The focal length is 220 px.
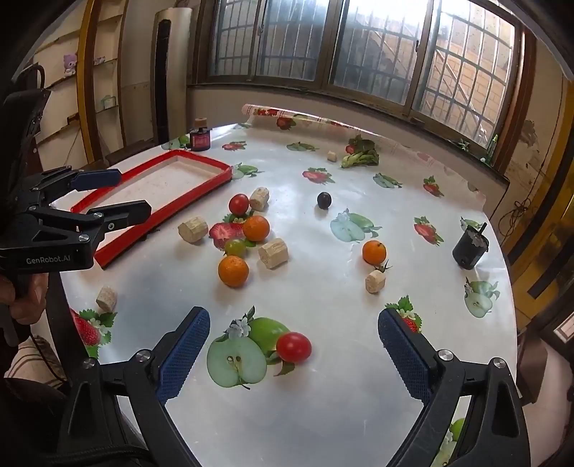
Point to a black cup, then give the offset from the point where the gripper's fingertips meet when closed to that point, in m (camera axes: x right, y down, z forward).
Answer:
(470, 248), offset (0.318, -0.035, 0.173)

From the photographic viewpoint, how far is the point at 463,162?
37.28 inches

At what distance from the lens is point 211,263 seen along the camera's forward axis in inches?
10.47

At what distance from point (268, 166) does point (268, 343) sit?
0.398 meters

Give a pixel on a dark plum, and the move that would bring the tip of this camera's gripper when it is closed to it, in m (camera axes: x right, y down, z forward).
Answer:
[324,199], offset (0.053, -0.118, 0.242)

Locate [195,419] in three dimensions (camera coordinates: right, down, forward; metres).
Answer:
(-0.086, 0.152, 0.136)

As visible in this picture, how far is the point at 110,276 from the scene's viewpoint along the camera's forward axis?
220mm

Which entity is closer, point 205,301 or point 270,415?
point 270,415

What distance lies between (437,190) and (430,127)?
32.75 inches

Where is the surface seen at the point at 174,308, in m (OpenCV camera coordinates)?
(-0.131, 0.067, 0.213)

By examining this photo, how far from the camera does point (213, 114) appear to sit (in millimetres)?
1703

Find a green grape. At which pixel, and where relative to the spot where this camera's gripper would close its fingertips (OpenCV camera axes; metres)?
(235, 248), offset (-0.071, -0.035, 0.136)

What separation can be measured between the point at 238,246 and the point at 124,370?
0.718 ft

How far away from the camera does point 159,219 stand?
0.948 feet

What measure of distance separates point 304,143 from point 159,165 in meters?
0.436

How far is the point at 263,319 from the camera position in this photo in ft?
0.731

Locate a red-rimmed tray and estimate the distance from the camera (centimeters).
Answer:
[212,169], 42.4 centimeters

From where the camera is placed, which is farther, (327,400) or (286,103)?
(286,103)

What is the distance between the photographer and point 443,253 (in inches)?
13.69

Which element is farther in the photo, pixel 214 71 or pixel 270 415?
pixel 214 71

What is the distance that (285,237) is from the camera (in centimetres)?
31.8
